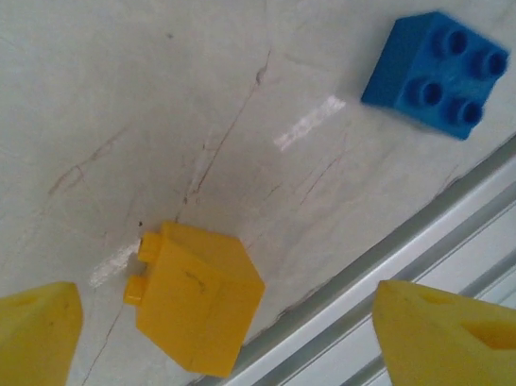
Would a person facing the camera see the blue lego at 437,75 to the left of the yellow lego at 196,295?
yes

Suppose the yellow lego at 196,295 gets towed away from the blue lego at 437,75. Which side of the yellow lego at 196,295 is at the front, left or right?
left

